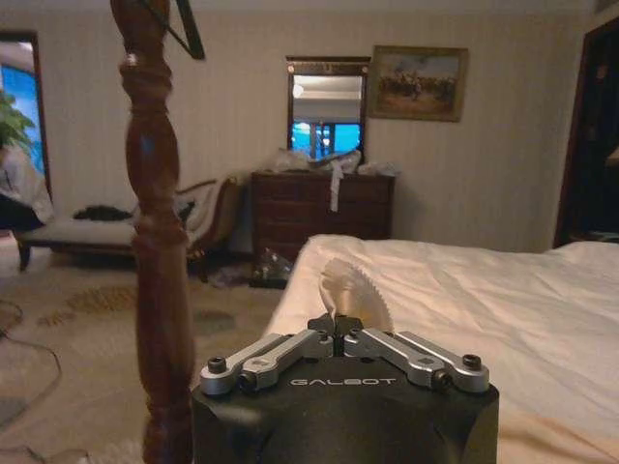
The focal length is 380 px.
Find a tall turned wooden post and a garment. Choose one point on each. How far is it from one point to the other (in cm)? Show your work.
Tall turned wooden post: pixel (160, 242), depth ≈ 60.7 cm
Garment: pixel (22, 183), depth ≈ 289.1 cm
Offset in the image plane ≈ 201.4 cm
Depth offset = 289.1 - 60.7 = 228.4 cm
Distance = √(offset in the image plane² + depth offset²) = √(201.4² + 228.4²) = 304.5 cm
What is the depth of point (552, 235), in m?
3.58
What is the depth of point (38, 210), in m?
3.00
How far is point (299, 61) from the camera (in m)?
3.40
